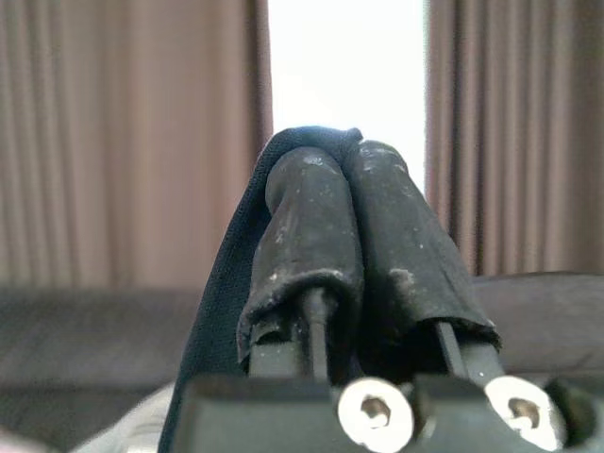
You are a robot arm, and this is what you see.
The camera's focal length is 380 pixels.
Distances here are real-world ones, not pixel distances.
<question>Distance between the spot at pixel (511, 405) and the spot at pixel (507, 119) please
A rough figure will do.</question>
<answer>43 in</answer>
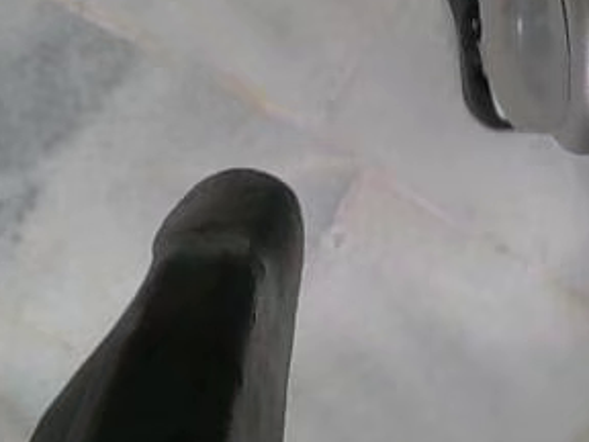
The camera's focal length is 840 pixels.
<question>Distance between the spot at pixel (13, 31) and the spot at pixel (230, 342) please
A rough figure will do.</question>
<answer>23 in</answer>
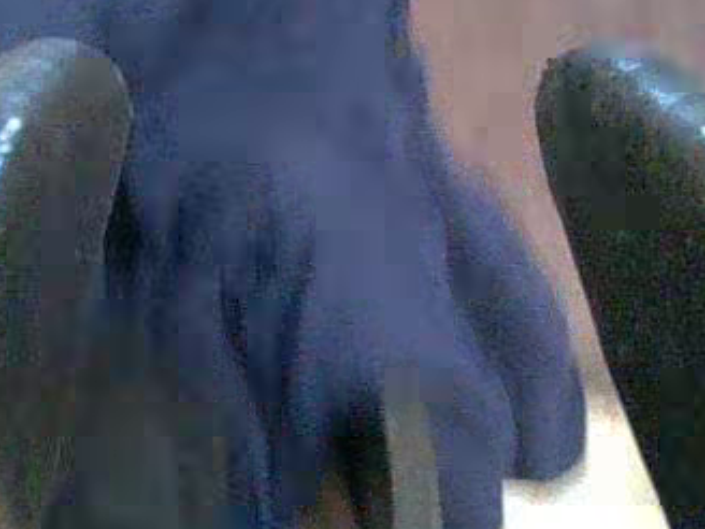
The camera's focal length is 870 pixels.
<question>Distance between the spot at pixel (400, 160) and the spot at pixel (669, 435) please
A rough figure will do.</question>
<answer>8 in</answer>
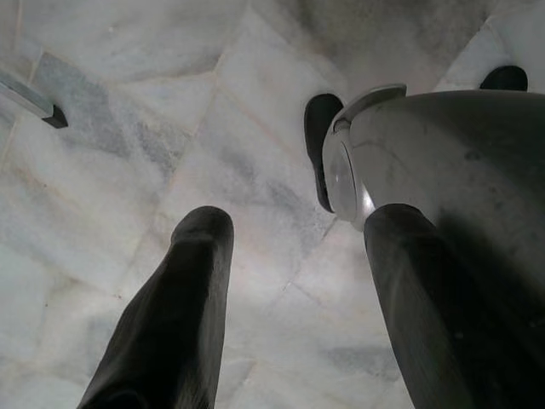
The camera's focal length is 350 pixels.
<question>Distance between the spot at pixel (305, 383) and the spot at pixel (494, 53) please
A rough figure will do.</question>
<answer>27 in</answer>
